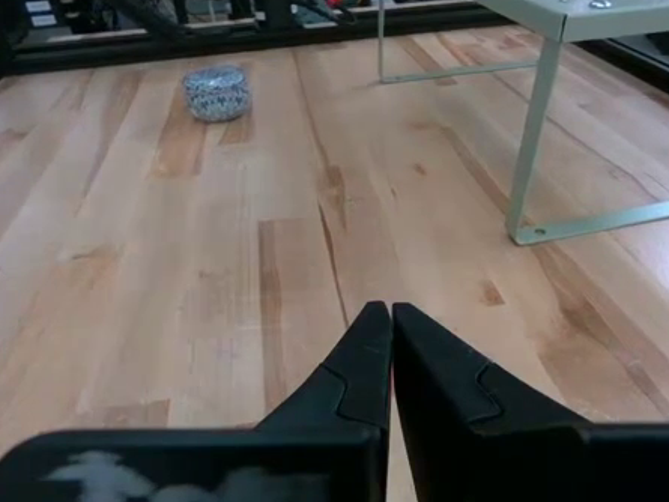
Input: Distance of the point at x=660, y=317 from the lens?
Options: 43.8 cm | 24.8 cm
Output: 24.8 cm
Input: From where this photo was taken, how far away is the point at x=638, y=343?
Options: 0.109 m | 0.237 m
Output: 0.237 m
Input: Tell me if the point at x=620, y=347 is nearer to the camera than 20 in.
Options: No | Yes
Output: Yes
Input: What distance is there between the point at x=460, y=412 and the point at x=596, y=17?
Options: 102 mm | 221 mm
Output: 221 mm
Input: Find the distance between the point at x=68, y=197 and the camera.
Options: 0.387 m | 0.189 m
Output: 0.387 m
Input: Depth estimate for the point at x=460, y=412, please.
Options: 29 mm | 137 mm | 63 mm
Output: 63 mm
